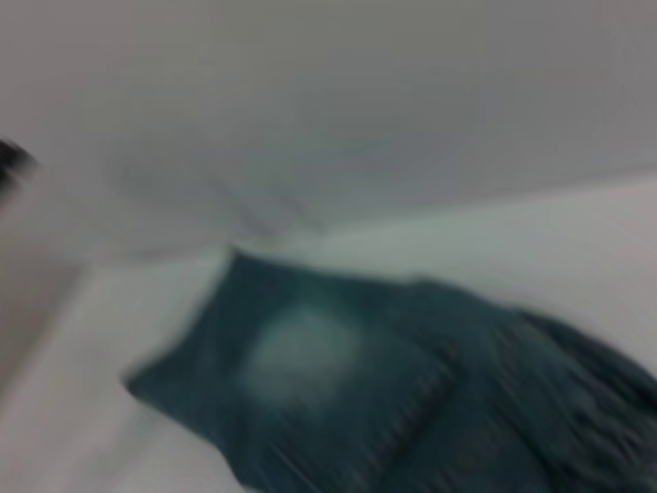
Which lies at a shorter distance from the camera: the point at [129, 136] or the shorts near [349, 390]? Answer in JSON. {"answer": "shorts near [349, 390]"}
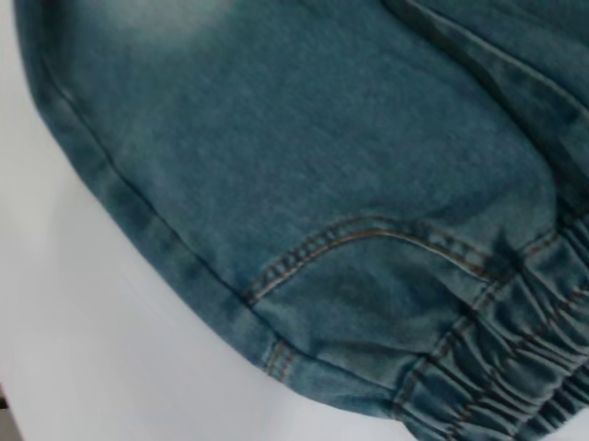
Which lies at a shorter distance from the camera: the point at [464, 287] or the point at [180, 352]? Answer in JSON. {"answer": "point at [464, 287]"}
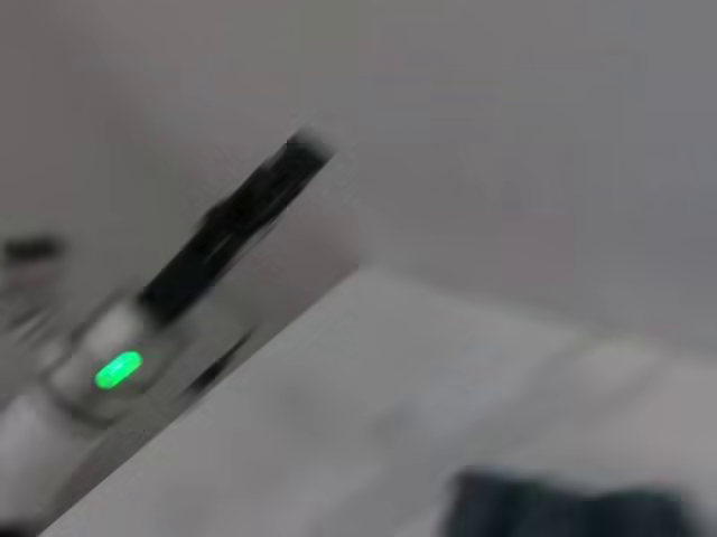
Which lies at a shorter distance from the camera: the point at [422, 474] or the point at [130, 487]? Answer in JSON. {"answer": "point at [422, 474]"}
